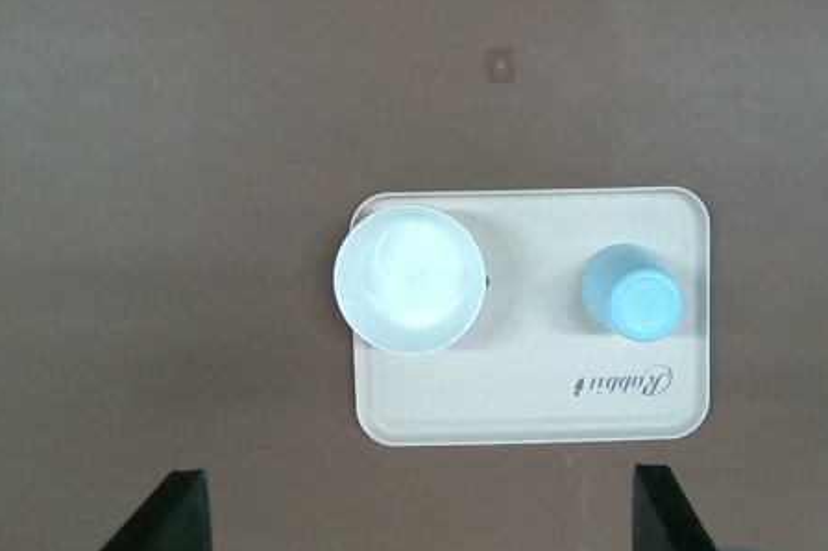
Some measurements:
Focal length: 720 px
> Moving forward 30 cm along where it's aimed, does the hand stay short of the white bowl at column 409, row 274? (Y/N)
Y
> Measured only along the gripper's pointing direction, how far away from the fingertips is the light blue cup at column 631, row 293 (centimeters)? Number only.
36.2
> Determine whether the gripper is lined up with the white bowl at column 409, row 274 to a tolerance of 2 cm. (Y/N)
N
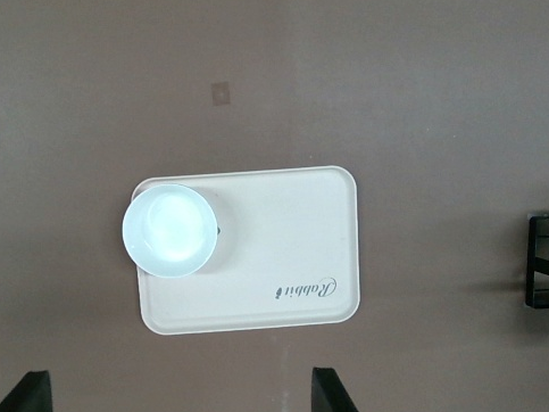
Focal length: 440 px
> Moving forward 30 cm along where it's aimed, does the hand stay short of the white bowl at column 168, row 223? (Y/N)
Y
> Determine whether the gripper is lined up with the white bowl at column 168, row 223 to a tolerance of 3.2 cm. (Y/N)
N
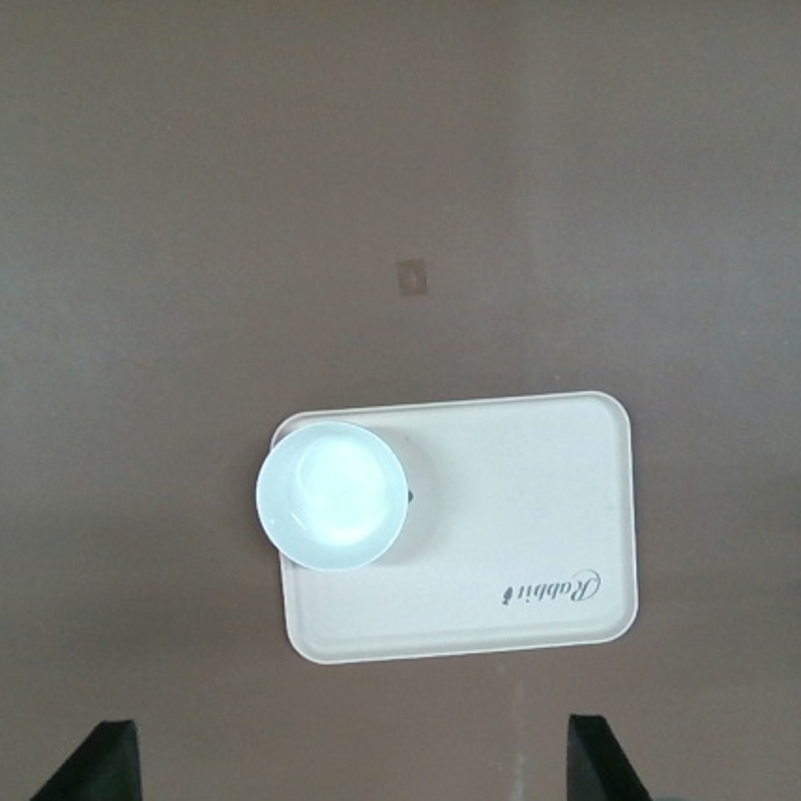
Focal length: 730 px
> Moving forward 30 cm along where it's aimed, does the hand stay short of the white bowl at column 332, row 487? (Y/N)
Y
